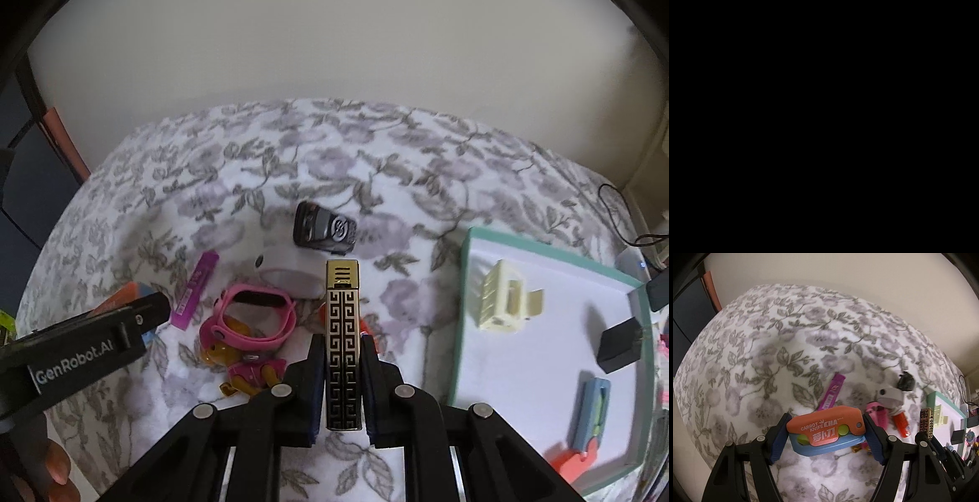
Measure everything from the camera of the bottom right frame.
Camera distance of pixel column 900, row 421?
177 millimeters.
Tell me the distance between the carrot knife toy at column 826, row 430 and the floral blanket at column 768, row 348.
221 millimeters.
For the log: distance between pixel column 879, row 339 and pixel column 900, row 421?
202 millimeters.
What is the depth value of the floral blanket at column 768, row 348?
232 millimeters.
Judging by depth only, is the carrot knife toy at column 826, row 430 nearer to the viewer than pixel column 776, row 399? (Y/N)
Y.
